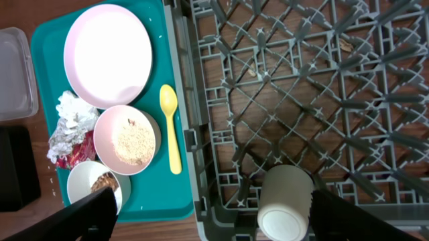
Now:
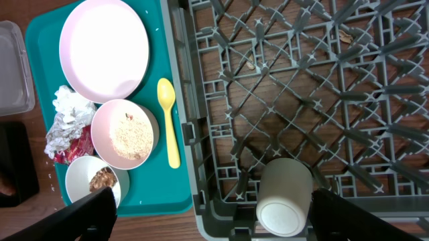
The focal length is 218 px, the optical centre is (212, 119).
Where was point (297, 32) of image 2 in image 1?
[299, 41]
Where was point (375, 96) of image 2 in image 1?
[376, 105]
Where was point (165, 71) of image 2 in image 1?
[167, 77]
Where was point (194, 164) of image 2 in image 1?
[196, 170]
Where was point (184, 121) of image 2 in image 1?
[186, 128]
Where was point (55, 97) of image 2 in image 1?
[58, 102]
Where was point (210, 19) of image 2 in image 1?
[212, 27]
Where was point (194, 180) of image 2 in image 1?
[196, 186]
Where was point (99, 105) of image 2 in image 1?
[102, 110]
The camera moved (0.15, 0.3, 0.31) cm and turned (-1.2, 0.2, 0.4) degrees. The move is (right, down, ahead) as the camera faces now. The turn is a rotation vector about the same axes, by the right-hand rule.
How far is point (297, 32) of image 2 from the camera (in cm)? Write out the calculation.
Same point in image 1: (299, 41)
Lens distortion: small
Corrected for the turn = (299, 41) rotated by (1.2, -0.2, -0.4) degrees = (298, 35)
Disparity in y = 35 - 32 = 3 px, too small to triangulate
Depth by eye: about 30.9 cm
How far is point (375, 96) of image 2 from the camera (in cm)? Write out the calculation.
Same point in image 1: (376, 105)
Lens distortion: small
Corrected for the turn = (376, 105) rotated by (1.2, -0.2, -0.4) degrees = (375, 99)
Disparity in y = 99 - 96 = 3 px, too small to triangulate
Depth by eye: about 30.2 cm
